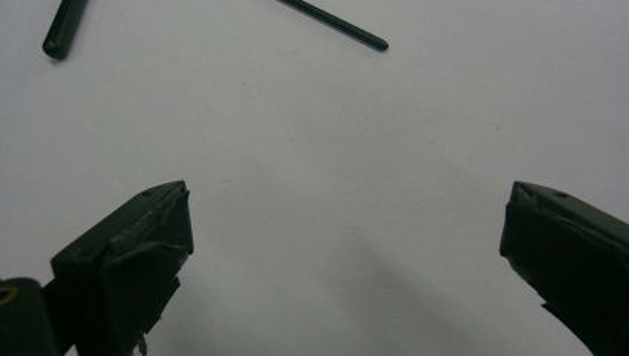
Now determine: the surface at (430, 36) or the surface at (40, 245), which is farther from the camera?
surface at (430, 36)

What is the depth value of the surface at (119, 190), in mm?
167

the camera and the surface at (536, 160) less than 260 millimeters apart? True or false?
True

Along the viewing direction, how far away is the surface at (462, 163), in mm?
164

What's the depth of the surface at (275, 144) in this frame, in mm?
175

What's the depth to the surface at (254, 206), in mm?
159

